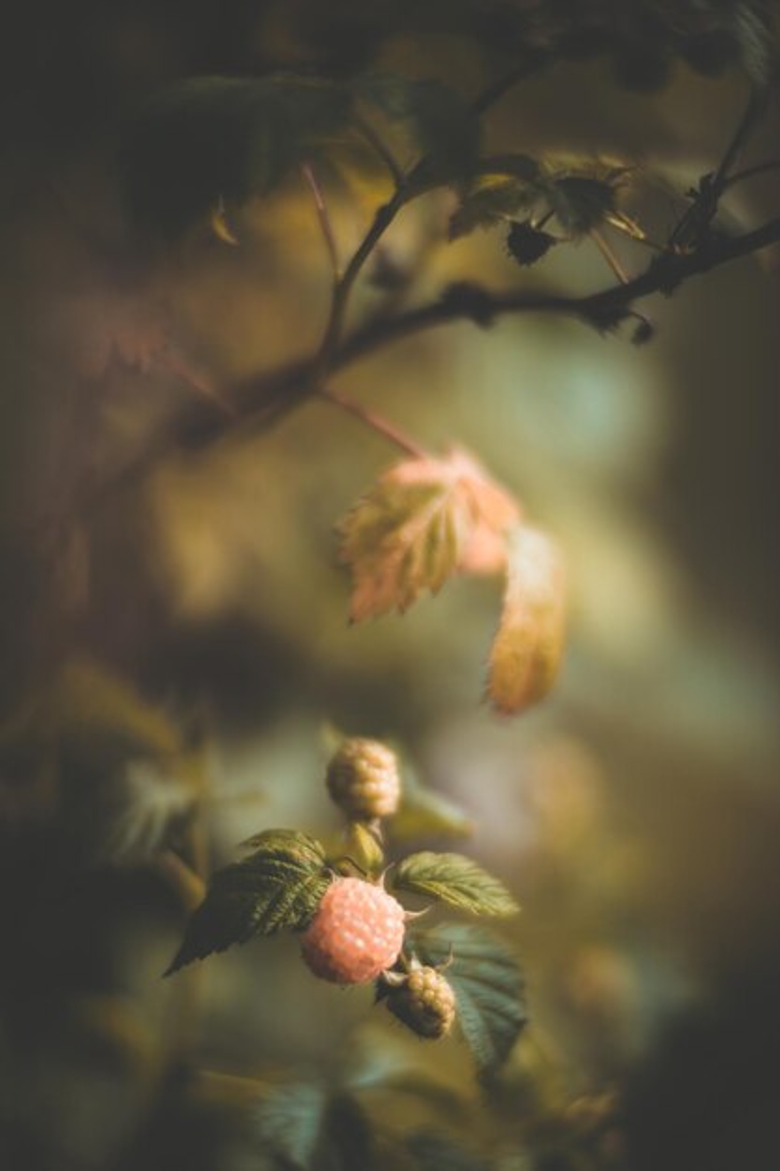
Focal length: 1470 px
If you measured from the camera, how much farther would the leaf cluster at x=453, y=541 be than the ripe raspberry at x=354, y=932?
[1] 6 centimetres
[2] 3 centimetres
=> 1
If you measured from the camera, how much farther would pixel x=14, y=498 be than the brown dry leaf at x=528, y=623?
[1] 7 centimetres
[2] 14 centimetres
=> 1
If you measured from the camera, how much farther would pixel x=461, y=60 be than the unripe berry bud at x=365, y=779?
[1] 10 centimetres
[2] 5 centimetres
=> 2
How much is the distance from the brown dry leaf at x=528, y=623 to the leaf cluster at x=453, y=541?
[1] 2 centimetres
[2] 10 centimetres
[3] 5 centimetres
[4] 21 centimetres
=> 1
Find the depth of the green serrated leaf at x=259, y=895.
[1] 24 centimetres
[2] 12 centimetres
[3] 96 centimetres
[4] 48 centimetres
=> 1
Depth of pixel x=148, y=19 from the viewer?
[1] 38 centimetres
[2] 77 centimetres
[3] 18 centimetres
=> 1
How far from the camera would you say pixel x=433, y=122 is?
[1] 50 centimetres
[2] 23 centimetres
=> 2
